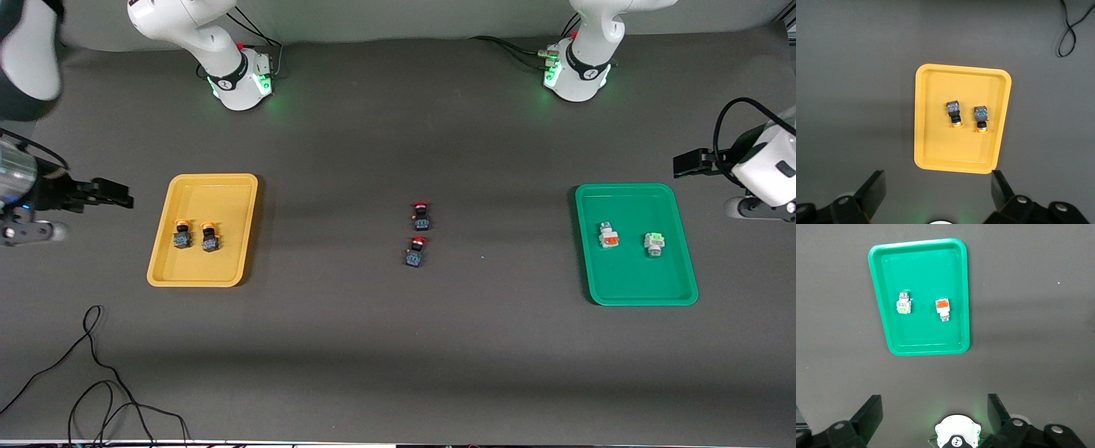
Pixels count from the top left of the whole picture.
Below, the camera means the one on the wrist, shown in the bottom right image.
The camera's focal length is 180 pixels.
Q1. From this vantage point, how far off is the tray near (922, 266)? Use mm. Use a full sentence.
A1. The tray near (922, 266) appears at a camera distance of 507 mm.

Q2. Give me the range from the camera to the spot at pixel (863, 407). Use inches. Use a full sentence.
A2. The spot at pixel (863, 407) has a depth from the camera of 5.0 in.

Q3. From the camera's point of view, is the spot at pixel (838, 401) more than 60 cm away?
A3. Yes.

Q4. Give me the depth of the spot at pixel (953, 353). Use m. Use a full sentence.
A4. From where the picture was taken, the spot at pixel (953, 353) is about 0.588 m away.

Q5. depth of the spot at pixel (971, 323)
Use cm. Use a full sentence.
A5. From where the picture was taken, the spot at pixel (971, 323) is about 57.0 cm away.

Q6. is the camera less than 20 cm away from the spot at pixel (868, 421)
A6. Yes.

